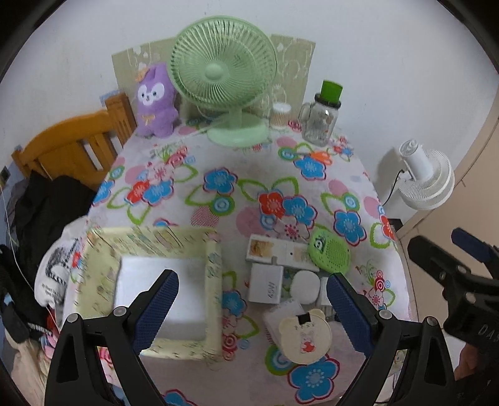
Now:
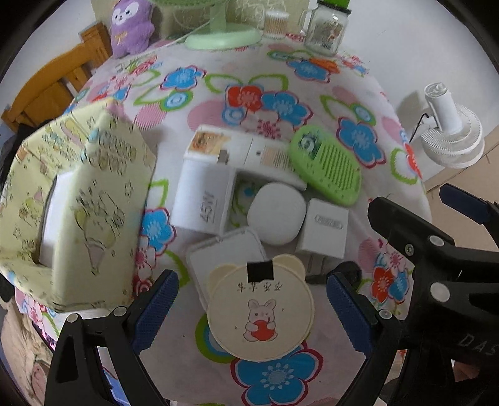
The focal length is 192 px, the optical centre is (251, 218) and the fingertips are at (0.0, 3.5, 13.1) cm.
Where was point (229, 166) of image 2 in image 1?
[278, 265]
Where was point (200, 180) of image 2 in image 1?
[264, 275]
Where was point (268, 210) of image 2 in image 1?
[301, 287]
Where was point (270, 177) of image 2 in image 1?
[300, 268]
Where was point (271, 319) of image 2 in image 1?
[312, 340]
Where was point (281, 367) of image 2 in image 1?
[316, 371]
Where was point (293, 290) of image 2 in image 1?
[321, 325]
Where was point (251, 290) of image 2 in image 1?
[301, 328]
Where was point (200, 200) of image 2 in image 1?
[266, 287]
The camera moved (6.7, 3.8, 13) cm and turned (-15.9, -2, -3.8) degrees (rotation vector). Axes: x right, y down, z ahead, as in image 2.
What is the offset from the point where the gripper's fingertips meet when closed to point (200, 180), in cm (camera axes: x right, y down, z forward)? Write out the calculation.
Same point in image 1: (264, 275)
Lens distortion: small
Without the rotation = (264, 275) rotated by (15.9, 2, 3.8) degrees = (268, 221)
Shift in x = 268 - 200 = 68 px
Pixels from centre = 268 - 251 = 17 px
Depth = (focal length * move right - pixels from centre * move ahead) / shift = (192 * 6.7 - 17 * 13) / 68 = (1286.4 - 221) / 68 = 1065.4 / 68 = 15.7 cm
Right of the camera = (x - centre x) * depth / focal length = (200 - 251) * 15.7 / 192 = -4.2 cm
Down from the camera = (y - centre y) * depth / focal length = (180 - 218) * 15.7 / 192 = -3.1 cm
From the fingertips = (right, down, depth) - fingertips = (-4.2, -3.1, 15.7) - (0.0, 3.5, 13.1) = (-4.2, -6.6, 2.6) cm
Between the fingers? no
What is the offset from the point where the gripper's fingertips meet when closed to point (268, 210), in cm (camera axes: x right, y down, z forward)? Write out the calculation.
Same point in image 1: (301, 287)
Lens distortion: too large to triangulate
Depth ~ 16.2 cm
Right of the camera = (x - centre x) * depth / focal length = (268 - 251) * 16.2 / 192 = 1.4 cm
Down from the camera = (y - centre y) * depth / focal length = (210 - 218) * 16.2 / 192 = -0.7 cm
From the fingertips = (right, down, depth) - fingertips = (1.4, -0.7, 16.2) - (0.0, 3.5, 13.1) = (1.4, -4.2, 3.1) cm
Between the fingers? no
